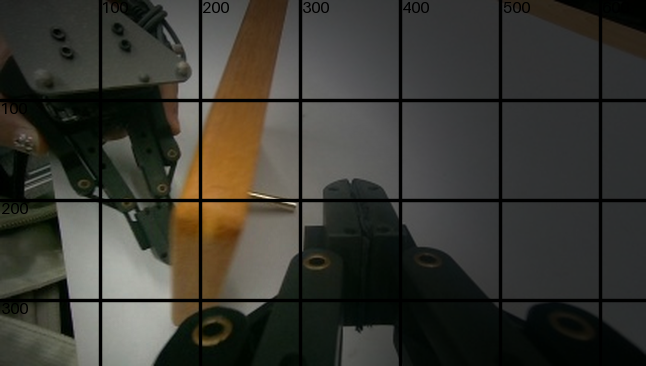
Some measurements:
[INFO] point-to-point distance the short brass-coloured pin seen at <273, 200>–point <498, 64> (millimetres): 259
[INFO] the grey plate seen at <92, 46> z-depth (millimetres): 144
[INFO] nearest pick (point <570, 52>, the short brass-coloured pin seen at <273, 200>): short brass-coloured pin seen at <273, 200>
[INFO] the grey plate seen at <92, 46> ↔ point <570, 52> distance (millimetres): 403
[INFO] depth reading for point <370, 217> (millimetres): 84
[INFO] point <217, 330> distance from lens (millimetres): 56
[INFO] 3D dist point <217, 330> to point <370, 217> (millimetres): 44
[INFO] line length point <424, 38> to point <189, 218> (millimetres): 349
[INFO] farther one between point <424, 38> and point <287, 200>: point <424, 38>
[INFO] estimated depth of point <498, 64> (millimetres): 323
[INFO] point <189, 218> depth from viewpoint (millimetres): 93
